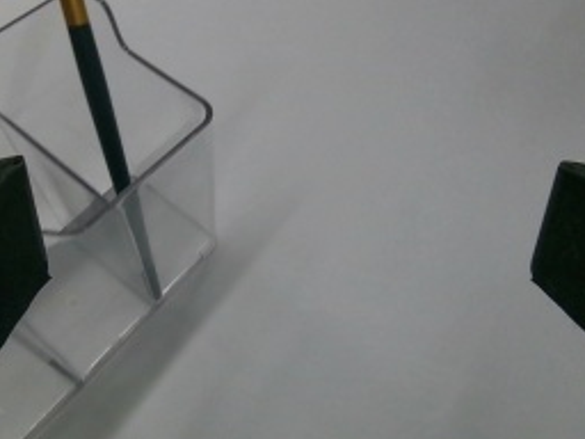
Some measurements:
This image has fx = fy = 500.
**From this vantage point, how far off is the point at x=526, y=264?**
9.2 in.

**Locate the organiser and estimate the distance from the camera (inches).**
x=170, y=190, 6.0 in

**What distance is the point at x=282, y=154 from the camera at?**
10.0 in.

